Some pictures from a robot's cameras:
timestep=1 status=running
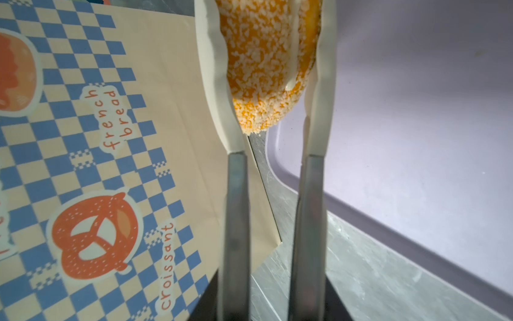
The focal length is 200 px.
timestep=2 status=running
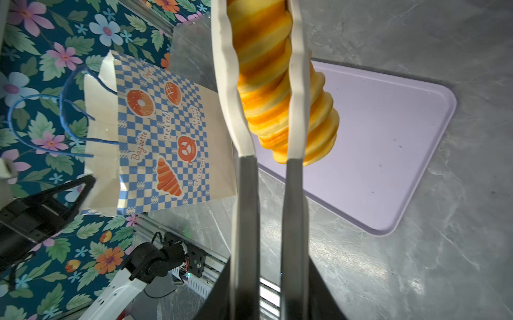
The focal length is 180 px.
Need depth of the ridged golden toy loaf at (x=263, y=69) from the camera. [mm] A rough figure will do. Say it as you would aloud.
one hundred four millimetres
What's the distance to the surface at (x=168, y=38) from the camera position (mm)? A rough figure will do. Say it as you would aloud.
seven hundred eighty-five millimetres
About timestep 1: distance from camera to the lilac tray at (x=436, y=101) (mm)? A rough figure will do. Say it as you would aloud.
one hundred twenty-one millimetres
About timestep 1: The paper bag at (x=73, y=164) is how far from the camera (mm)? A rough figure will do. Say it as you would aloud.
one hundred fifty-one millimetres
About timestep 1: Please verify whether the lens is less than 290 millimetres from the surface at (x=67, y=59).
yes
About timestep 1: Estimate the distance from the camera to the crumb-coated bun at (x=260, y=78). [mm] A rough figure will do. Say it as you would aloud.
ninety-eight millimetres
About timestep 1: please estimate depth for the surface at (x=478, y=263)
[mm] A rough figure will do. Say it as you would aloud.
one hundred thirty-one millimetres
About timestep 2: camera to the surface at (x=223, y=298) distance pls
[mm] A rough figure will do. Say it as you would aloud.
sixty-two millimetres
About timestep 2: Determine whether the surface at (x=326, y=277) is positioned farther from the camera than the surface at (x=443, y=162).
yes
